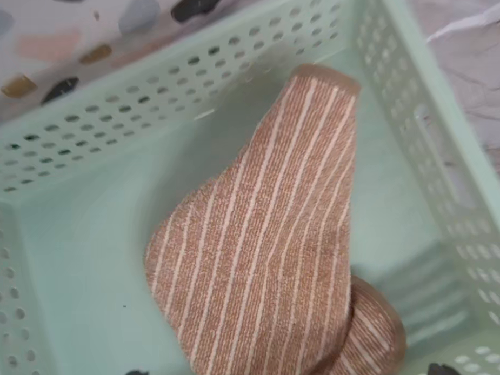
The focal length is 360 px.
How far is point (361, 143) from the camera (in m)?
0.28
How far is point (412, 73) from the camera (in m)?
0.22
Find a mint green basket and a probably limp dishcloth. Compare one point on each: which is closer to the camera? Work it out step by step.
Mint green basket: pixel (28, 218), depth ≈ 29.3 cm
Probably limp dishcloth: pixel (292, 337), depth ≈ 24.2 cm
Depths: 24.2 < 29.3
Closer to the camera: probably limp dishcloth
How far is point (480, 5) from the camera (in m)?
0.29
